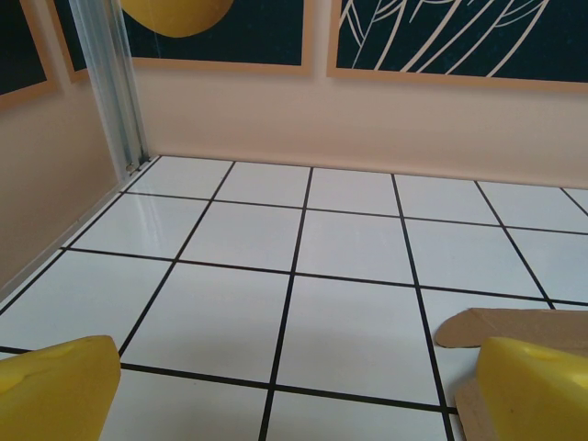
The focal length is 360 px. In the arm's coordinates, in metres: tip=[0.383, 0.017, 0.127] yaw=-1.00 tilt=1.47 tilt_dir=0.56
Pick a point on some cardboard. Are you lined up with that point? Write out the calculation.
Cardboard: pixel (556, 330)
Where the gripper would land if lowered straight down: below the image
Error right in the image ≈ 0.188 m
Error up in the image ≈ 0.113 m
Image right, in the arm's axes = (cos(yaw), sin(yaw)) = (cos(-1.00), sin(-1.00)) = (0.540, -0.841)
Image up, in the arm's axes = (-sin(yaw), cos(yaw)) = (0.841, 0.540)
Move = error right * image right + error up * image up = 0.188 * (0.540, -0.841) + 0.113 * (0.841, 0.540) = (0.197, -0.097) m
Target = tip + move = (0.383, 0.017) + (0.197, -0.097) = (0.580, -0.080) m
Length of the move = sqrt(0.197^2 + (-0.097)^2) = 0.220 m
Lined up (within 0.02 m)? 0.220 >= 0.02, so no
